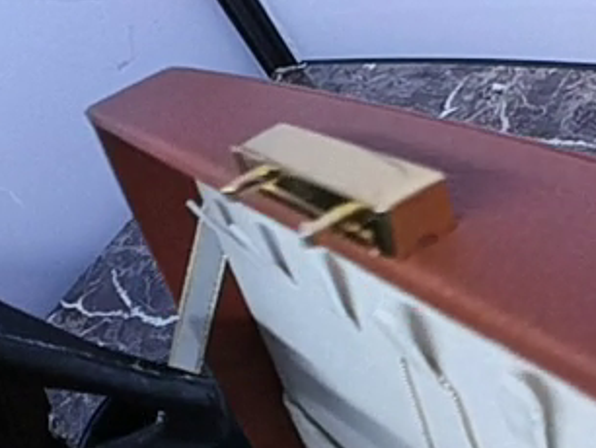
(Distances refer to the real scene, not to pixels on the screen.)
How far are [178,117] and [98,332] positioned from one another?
1.516 ft

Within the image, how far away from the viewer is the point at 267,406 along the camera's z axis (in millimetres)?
218

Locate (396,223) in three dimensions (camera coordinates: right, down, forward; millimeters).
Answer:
(10, 0, 64)

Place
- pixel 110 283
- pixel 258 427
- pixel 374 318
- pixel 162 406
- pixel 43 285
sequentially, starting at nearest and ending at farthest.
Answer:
pixel 374 318 → pixel 162 406 → pixel 258 427 → pixel 110 283 → pixel 43 285

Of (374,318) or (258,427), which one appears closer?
(374,318)

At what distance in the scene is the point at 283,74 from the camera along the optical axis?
0.72 meters

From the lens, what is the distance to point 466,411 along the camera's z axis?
10.3cm

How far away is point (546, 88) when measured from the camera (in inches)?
18.02

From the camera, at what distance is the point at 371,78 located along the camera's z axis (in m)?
0.60

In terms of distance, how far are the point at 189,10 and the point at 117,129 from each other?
2.076 feet

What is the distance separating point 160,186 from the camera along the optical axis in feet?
0.60

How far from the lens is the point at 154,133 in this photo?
4.89 inches

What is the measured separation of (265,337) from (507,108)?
33.1cm

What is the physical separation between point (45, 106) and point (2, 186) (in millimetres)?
90

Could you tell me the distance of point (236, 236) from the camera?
0.561 ft

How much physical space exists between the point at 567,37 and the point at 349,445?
41.4cm

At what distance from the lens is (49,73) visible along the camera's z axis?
646 mm

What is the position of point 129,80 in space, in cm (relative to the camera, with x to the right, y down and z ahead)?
(-18.4, -15.6, 70.2)

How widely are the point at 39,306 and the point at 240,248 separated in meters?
0.57

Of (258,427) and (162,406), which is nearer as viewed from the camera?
(162,406)

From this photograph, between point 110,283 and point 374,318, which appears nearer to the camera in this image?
point 374,318

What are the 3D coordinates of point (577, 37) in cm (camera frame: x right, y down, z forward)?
(21.2, -15.0, 47.6)

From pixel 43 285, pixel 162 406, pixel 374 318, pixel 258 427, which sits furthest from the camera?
pixel 43 285
